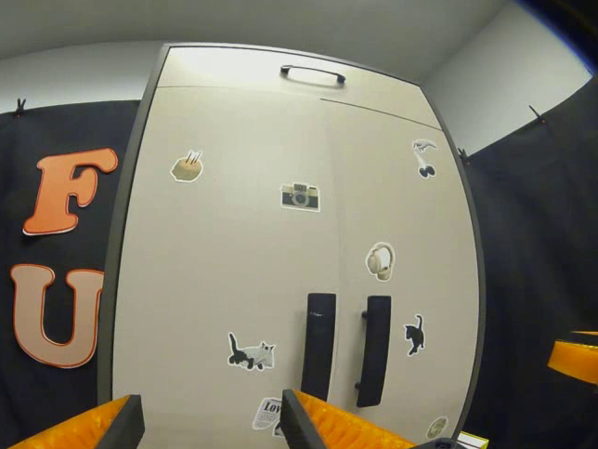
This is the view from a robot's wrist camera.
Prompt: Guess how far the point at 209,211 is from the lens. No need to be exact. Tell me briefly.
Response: 329 millimetres.

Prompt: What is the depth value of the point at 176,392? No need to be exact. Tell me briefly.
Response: Approximately 244 millimetres.

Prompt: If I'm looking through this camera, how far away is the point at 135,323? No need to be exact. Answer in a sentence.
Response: Its depth is about 258 millimetres.

